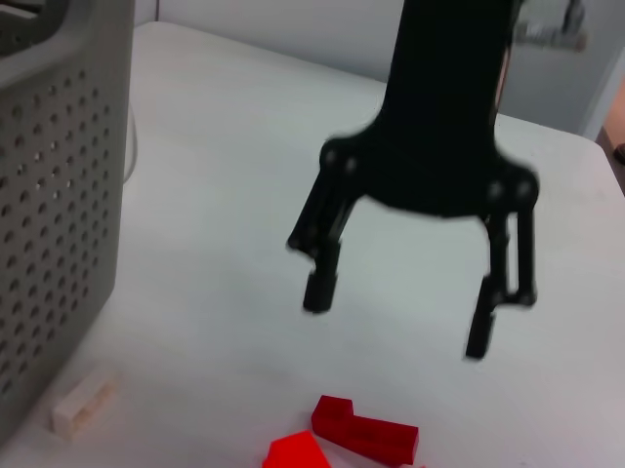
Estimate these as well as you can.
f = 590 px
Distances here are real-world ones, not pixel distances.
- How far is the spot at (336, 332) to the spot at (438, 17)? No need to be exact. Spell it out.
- Twenty centimetres
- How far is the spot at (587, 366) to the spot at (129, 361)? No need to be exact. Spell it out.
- Twenty-seven centimetres
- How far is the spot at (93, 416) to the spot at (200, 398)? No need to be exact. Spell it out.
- Five centimetres
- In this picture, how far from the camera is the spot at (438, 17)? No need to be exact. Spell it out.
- Twenty centimetres
